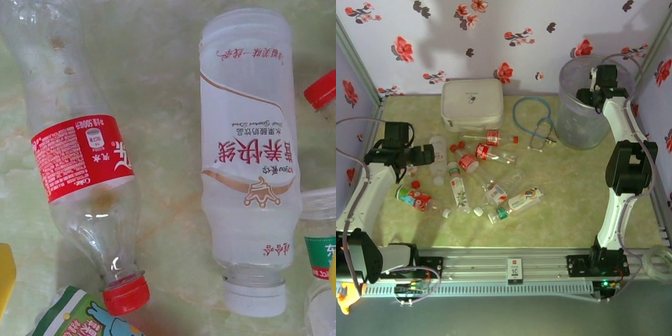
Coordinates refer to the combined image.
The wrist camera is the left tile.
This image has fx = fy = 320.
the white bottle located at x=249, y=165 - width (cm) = 6.0
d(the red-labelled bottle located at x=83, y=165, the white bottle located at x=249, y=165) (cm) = 10.3
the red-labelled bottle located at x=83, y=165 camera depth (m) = 0.201
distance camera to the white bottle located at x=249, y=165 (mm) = 193
